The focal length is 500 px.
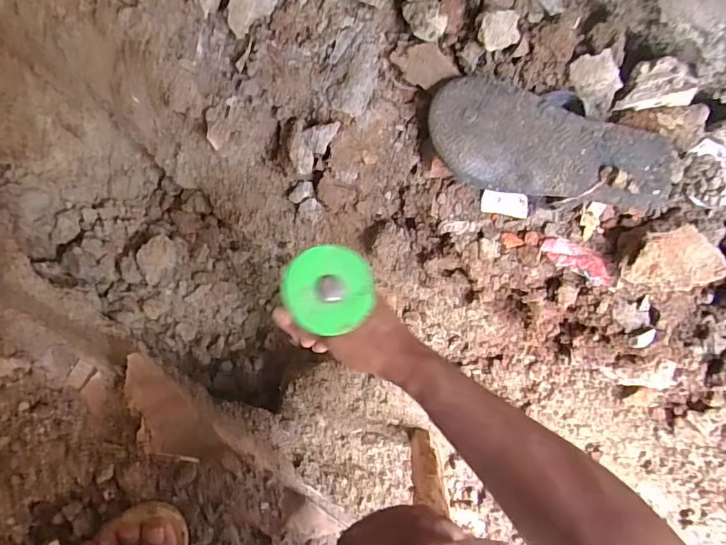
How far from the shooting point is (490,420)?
390 millimetres

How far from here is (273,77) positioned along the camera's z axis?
557mm

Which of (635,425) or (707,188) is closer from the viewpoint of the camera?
(707,188)

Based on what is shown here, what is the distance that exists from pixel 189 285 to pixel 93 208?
195 millimetres

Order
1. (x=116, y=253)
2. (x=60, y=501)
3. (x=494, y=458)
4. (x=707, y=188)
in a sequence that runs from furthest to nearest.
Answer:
(x=116, y=253)
(x=707, y=188)
(x=60, y=501)
(x=494, y=458)

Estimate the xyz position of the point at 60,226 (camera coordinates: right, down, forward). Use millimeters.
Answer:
(-440, -66, 711)

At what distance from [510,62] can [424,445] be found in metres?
0.471

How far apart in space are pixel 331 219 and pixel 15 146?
492 millimetres

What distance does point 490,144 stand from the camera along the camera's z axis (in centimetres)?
53.3

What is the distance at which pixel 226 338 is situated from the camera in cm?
73.3

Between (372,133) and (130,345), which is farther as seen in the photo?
(130,345)

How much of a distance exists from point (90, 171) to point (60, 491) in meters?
0.472

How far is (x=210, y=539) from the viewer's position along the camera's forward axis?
20.25 inches

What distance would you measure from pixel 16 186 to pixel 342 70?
50.3 cm

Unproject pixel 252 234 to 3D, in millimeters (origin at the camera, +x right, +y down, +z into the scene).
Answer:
(-150, -52, 672)

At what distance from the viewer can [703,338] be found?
600 mm

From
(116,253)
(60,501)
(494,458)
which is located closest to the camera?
(494,458)

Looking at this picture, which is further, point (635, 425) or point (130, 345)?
point (635, 425)

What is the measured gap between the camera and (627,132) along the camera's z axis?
539mm

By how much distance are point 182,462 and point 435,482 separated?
27.1 cm

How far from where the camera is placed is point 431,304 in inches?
26.64

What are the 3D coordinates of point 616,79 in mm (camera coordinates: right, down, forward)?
(276, -211, 551)

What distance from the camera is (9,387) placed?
0.485 meters
